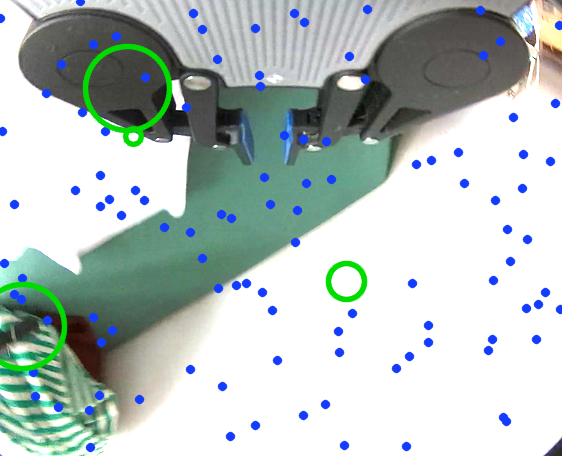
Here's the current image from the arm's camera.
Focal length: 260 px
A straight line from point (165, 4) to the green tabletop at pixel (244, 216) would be 9 inches long.
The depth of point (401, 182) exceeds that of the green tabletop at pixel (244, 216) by 4 inches.
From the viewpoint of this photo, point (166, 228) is 9 inches away.
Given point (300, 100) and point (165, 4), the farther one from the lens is point (300, 100).
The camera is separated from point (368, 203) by 14 inches.
